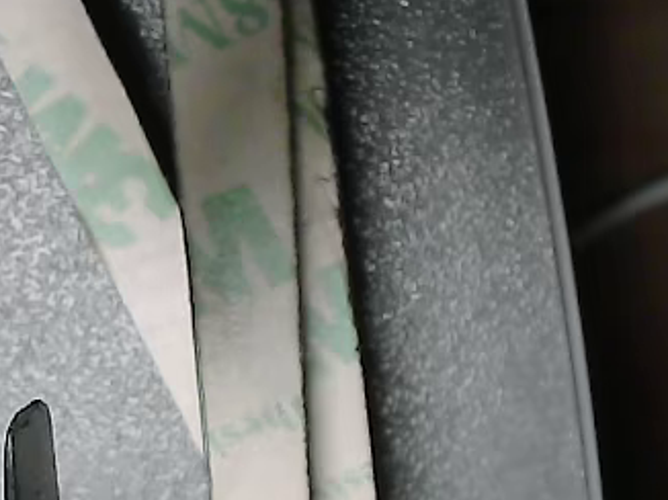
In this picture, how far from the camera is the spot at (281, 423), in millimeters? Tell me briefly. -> 146 mm.
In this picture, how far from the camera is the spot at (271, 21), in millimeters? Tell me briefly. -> 127 mm.
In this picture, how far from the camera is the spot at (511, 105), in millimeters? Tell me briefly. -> 158 mm.
